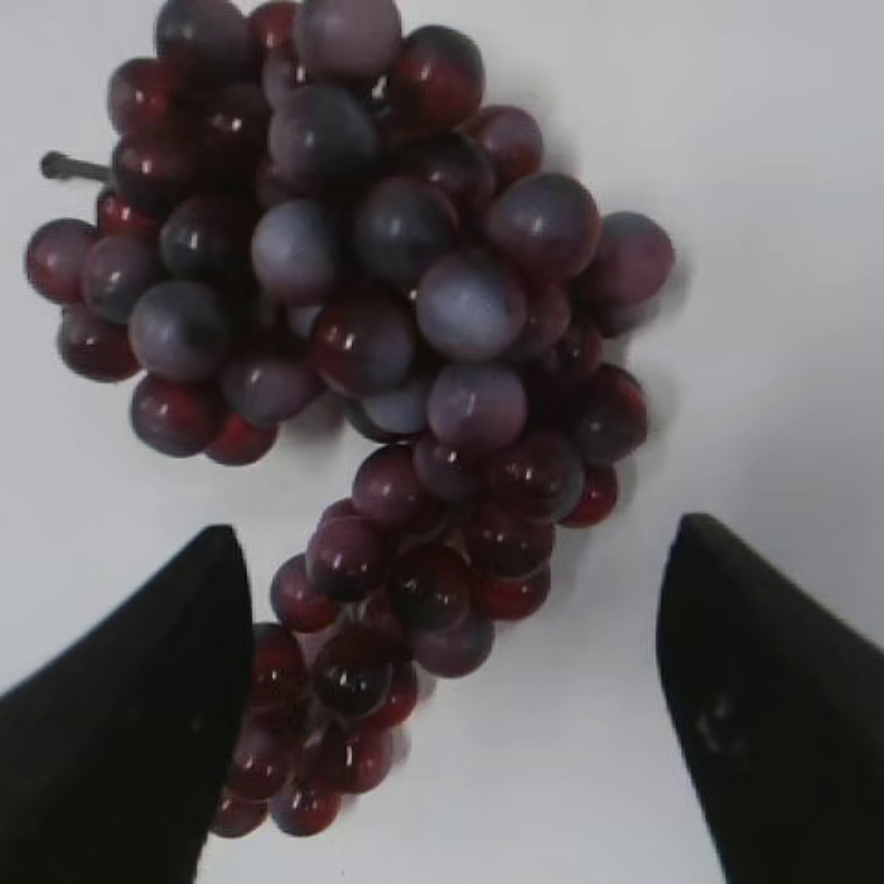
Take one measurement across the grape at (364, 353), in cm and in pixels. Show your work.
Real size ≈ 1.7 cm
Edges: (347, 300), (378, 394)
Size in pixels = √((378 − 347)² + (394 − 300)²) = 99 px
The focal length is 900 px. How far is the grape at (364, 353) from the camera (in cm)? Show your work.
Distance from the camera = focal length × real size ÷ size in pixels = 900 × 1.7 ÷ 99 = 15.5 cm
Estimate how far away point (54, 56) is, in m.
0.211
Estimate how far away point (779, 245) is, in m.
0.200
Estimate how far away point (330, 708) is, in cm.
20.0
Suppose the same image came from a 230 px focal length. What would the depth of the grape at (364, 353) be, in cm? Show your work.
Distance from the camera = focal length × real size ÷ size in pixels = 230 × 1.7 ÷ 99 = 3.9 cm
